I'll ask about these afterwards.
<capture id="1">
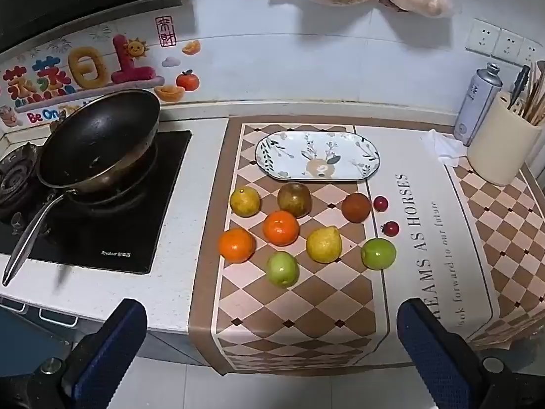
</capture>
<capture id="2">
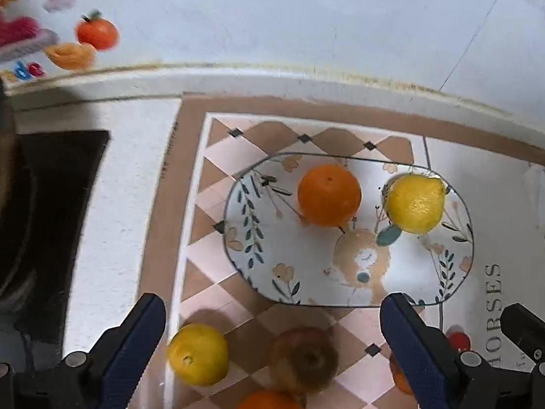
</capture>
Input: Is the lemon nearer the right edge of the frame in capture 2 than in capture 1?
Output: yes
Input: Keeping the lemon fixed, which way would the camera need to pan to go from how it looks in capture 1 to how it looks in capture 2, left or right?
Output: left
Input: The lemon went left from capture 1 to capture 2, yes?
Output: no
